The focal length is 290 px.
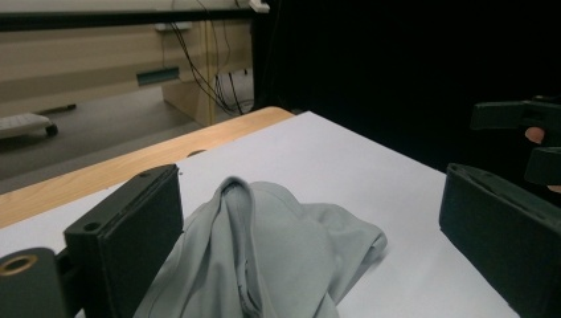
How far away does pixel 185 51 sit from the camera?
55.96 inches

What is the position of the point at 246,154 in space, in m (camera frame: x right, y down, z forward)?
(-0.053, -0.008, 0.453)

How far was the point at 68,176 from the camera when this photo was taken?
408mm

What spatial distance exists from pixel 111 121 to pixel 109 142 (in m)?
0.260

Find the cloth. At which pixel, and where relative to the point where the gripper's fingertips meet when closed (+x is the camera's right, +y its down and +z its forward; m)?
[265, 259], offset (-0.022, 0.073, 0.118)

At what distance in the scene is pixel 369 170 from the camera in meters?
0.443

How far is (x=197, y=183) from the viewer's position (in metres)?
0.385

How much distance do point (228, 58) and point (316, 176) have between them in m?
1.349

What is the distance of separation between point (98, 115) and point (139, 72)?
0.662 meters

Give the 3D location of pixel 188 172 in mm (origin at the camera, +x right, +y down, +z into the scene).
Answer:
(-129, 19, 403)

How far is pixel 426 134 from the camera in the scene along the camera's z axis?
0.899 meters

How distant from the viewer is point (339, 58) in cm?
102.8

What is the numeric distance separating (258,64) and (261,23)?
0.177m

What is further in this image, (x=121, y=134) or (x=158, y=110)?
(x=158, y=110)

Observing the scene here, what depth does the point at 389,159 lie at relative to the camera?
472mm

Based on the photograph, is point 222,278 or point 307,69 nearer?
point 222,278

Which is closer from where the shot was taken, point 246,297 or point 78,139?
point 246,297

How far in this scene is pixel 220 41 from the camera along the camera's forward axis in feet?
4.930
